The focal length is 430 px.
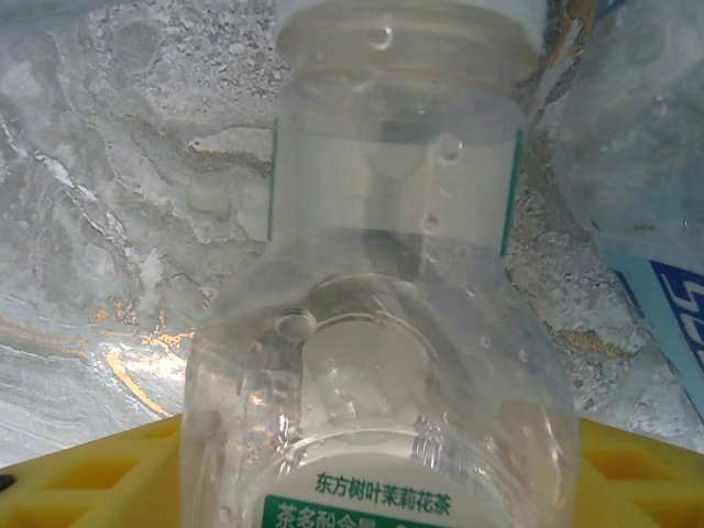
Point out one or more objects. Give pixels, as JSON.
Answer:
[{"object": "clear bottle", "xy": [385, 330]}]

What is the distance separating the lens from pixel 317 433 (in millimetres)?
62

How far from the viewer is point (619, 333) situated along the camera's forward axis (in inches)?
4.15

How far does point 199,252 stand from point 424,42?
70 mm

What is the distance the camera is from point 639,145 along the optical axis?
3.77 inches

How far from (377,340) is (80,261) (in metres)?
0.084

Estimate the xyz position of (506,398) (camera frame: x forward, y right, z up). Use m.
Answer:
(0.069, 0.025, -0.022)

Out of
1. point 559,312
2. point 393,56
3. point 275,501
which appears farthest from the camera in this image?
point 559,312

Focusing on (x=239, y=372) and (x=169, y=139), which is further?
(x=169, y=139)

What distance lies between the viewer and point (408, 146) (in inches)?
3.46

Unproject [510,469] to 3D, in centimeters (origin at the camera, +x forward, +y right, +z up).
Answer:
(6.3, 2.3, -3.0)

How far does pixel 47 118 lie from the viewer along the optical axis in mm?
101

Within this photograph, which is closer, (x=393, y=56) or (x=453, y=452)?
(x=453, y=452)

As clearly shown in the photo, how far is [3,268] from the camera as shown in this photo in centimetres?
11.0

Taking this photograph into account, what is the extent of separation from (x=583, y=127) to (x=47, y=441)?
16.2 cm

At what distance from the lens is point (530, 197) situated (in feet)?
0.326

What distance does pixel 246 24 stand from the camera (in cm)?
9.4

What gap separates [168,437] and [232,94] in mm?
73
